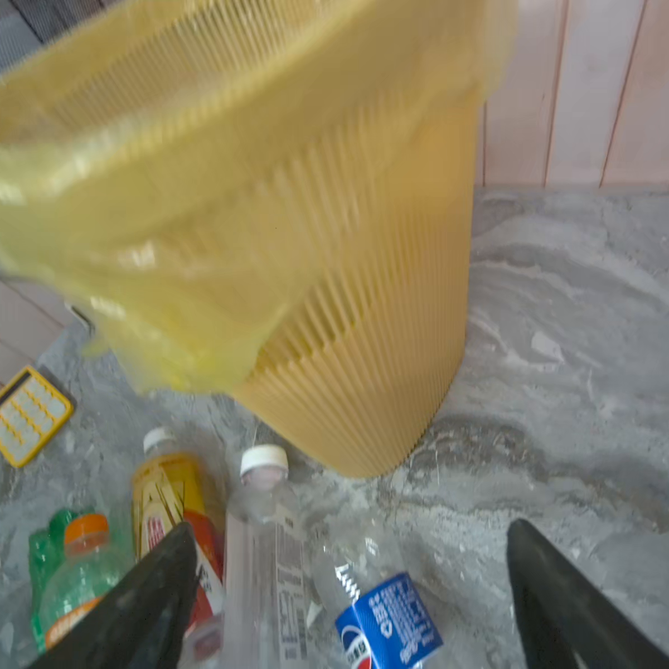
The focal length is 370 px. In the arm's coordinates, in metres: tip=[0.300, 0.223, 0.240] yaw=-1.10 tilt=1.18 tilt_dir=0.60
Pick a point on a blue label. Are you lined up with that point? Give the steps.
Blue label: pixel (388, 633)
Where the gripper would land if lowered vertically: (442, 615)
Offset right in the image ≈ -0.026 m
Offset up in the image ≈ -0.011 m
Image right, in the arm's axes = (cos(yaw), sin(yaw)) = (cos(-1.10), sin(-1.10)) = (0.454, -0.891)
Image up, in the arm's axes = (-sin(yaw), cos(yaw)) = (0.891, 0.454)
Move = offset right × image right + offset up × image up = -0.026 × (0.454, -0.891) + (-0.011) × (0.891, 0.454) = (-0.022, 0.018) m
New position = tip + move = (0.300, 0.223) + (-0.022, 0.018) = (0.278, 0.241) m
Length of the move = √((-0.022)² + 0.018²) = 0.028 m
Lined up (within 0.02 m)? 0.028 ≥ 0.02, so no
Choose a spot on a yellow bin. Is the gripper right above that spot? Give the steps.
Yellow bin: pixel (214, 165)
Where the gripper would land if lowered vertically: (442, 615)
Offset right in the image ≈ -0.013 m
Offset up in the image ≈ 0.064 m
Image right, in the arm's axes = (cos(yaw), sin(yaw)) = (cos(-1.10), sin(-1.10)) = (0.454, -0.891)
Image up, in the arm's axes = (-sin(yaw), cos(yaw)) = (0.891, 0.454)
Move = offset right × image right + offset up × image up = -0.013 × (0.454, -0.891) + 0.064 × (0.891, 0.454) = (0.051, 0.041) m
New position = tip + move = (0.300, 0.223) + (0.051, 0.041) = (0.351, 0.264) m
Length of the move = √(0.051² + 0.041²) = 0.065 m
Lined up (within 0.02 m)? 0.065 ≥ 0.02, so no
